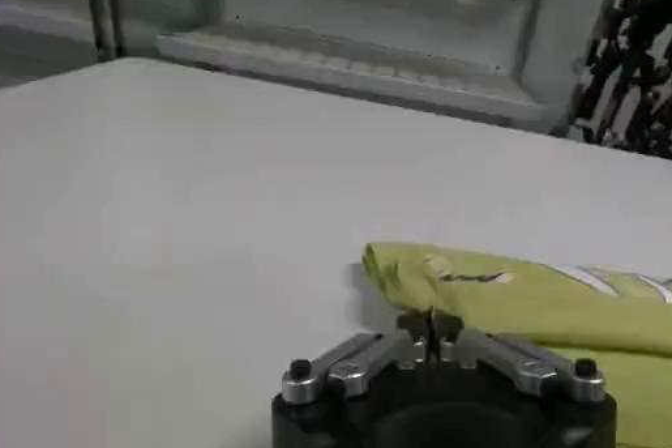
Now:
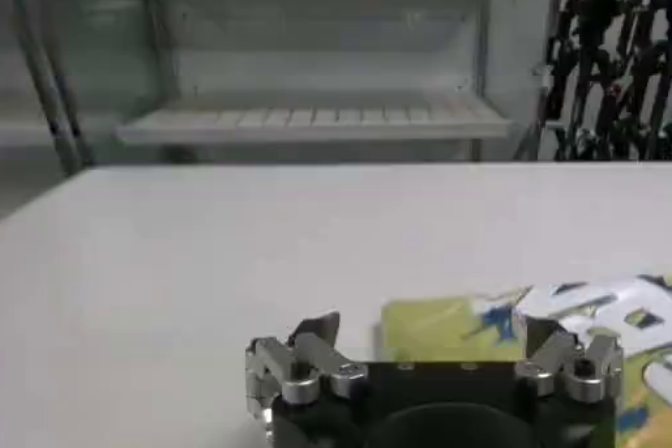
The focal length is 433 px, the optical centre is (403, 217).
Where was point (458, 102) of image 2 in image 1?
[494, 81]
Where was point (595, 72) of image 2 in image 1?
[637, 76]
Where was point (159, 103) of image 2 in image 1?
[201, 24]
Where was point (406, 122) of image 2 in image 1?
[440, 87]
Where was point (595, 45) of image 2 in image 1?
[643, 48]
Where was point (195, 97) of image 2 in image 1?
[236, 25]
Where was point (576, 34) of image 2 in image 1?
[625, 35]
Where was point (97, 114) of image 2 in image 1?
[140, 22]
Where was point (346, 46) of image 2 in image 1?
[394, 4]
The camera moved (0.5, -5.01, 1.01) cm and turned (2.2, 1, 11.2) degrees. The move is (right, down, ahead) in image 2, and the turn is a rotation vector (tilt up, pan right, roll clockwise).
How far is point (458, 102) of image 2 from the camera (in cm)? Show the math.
Same point in image 1: (494, 81)
Lens distortion: small
With the camera's turn undone = (494, 81) rotated by (-2.2, -1, -11.2) degrees = (459, 85)
Disparity in y = 85 - 102 = -17 px
Pixels from centre = 85 - 217 = -132 px
Depth = (focal length × move down - pixels from centre × move ahead) / disparity = (433 × (-5.01) - (-132) × 1.01) / (-17) = (-2169.33 - (-133.32)) / (-17) = -2036.01 / (-17) = 119.8 cm
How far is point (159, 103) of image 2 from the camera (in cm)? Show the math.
Same point in image 1: (201, 24)
Lens distortion: small
With the camera's turn undone = (201, 24) rotated by (-2.2, -1, -11.2) degrees = (163, 85)
Disparity in y = 85 - 103 = -18 px
Pixels from centre = 85 - 217 = -132 px
Depth = (focal length × move down - pixels from centre × move ahead) / disparity = (433 × (-5.01) - (-132) × 1.01) / (-18) = (-2169.33 - (-133.32)) / (-18) = -2036.01 / (-18) = 113.1 cm
